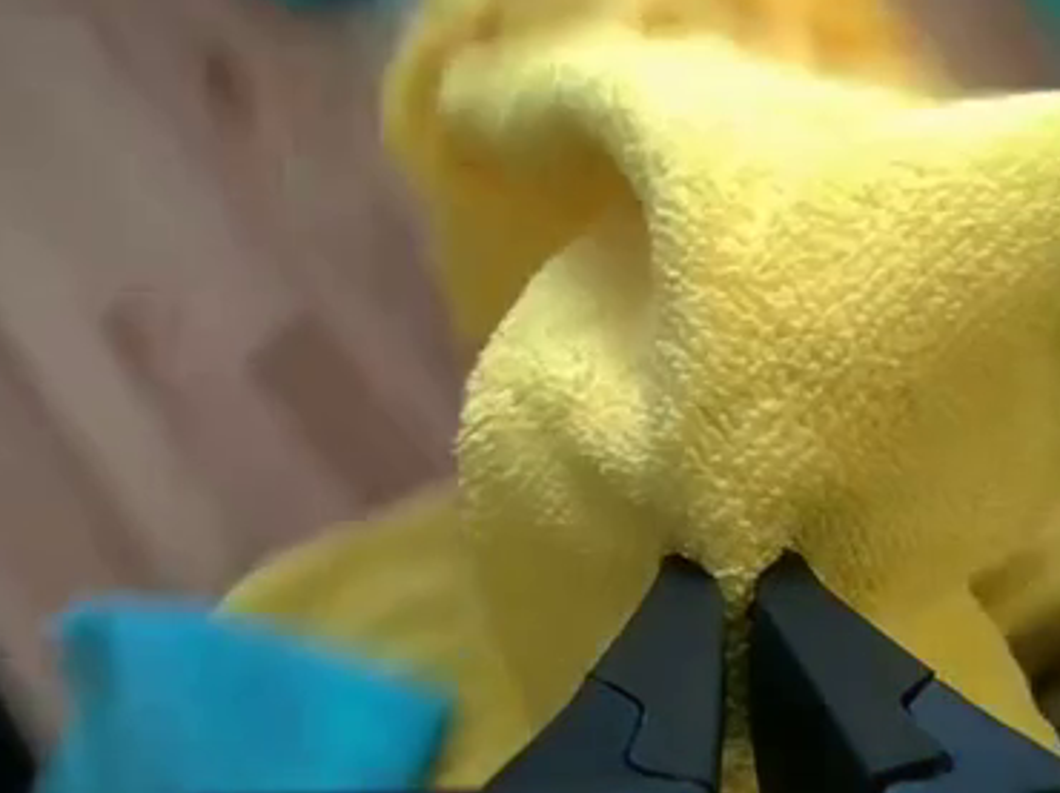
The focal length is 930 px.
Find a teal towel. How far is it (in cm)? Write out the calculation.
Pixel: (219, 711)
Endpoints: (72, 709), (409, 680)
Size in pixels = √((409 - 72)² + (709 - 680)²) = 338 px
True size ≈ 12.2 cm
Distance = focal length · true size / size in pixels = 930 · 12.2 / 338 = 33.6 cm
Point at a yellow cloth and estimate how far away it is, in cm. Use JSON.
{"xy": [843, 293], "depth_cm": 10.6}
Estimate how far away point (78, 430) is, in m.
0.406
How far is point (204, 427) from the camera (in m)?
0.392
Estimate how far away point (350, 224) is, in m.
0.379
